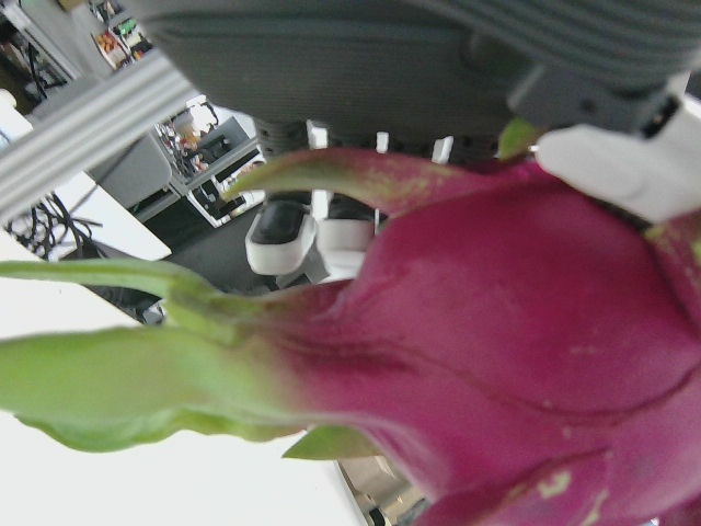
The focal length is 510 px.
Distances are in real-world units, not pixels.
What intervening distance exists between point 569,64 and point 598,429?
6.0 centimetres

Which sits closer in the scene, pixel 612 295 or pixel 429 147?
pixel 612 295

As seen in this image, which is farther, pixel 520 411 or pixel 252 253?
pixel 252 253

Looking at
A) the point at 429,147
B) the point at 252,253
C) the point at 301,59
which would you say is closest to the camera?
the point at 301,59

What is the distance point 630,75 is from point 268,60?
55mm

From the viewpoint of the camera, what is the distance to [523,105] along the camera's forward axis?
7.6 cm

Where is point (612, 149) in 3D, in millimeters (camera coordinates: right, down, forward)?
(40, -17, 78)

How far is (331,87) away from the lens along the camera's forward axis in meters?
0.090

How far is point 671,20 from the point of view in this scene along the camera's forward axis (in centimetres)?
6.3

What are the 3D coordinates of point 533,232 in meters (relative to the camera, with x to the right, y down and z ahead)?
(0.032, -0.005, 0.090)

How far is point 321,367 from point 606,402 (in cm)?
5.1

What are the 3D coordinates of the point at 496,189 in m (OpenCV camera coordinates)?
(0.028, -0.014, 0.100)

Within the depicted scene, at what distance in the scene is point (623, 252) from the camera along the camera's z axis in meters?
0.087

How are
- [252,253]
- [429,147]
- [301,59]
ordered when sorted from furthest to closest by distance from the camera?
[252,253] > [429,147] > [301,59]

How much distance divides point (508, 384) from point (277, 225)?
0.353 ft

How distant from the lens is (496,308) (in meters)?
0.089

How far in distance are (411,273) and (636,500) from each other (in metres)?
0.056

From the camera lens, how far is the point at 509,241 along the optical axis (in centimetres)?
9.0

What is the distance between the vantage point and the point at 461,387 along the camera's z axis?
9.2 cm

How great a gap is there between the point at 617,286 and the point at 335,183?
60 millimetres

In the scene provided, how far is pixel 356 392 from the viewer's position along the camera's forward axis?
96 mm

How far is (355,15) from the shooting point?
2.97 inches
